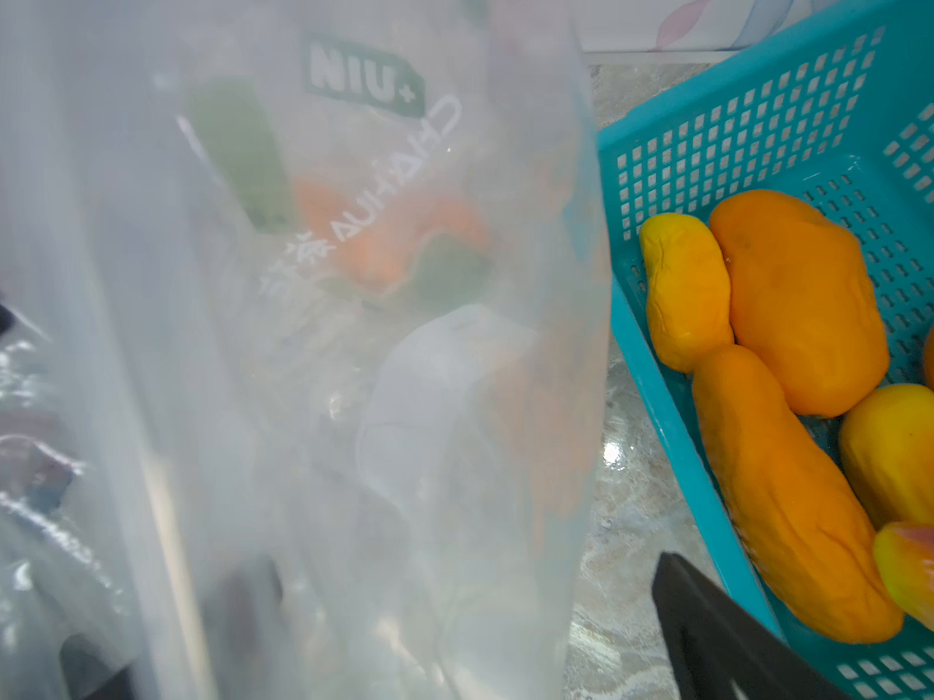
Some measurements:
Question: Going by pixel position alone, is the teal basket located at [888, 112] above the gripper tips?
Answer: Yes

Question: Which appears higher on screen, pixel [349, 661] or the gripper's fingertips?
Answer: The gripper's fingertips

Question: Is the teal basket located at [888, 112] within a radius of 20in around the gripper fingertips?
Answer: Yes

